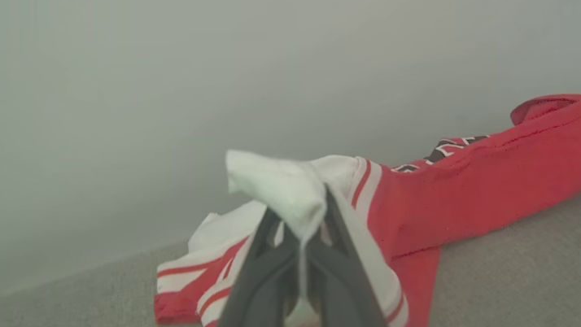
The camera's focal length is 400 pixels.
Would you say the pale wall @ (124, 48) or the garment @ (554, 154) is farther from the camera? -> The pale wall.
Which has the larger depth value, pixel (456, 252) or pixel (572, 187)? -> Pixel (572, 187).
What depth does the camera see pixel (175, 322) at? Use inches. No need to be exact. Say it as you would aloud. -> Eight inches.
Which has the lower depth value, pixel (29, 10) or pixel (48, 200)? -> Pixel (29, 10).
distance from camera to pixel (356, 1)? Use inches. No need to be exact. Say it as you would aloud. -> Sixteen inches.
